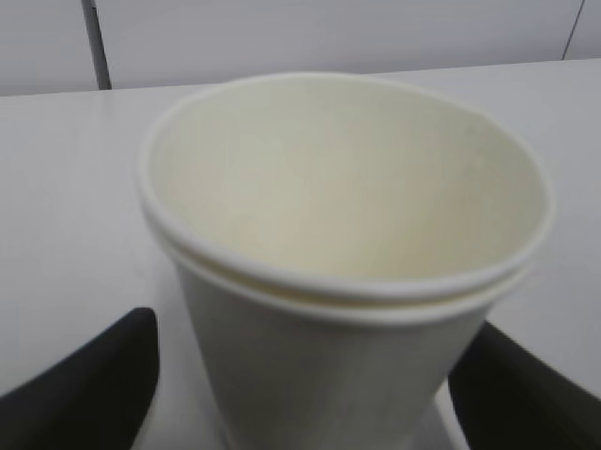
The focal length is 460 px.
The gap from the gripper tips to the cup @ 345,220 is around 36 millimetres.
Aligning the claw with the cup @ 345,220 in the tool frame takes 10 millimetres right and 26 millimetres up.
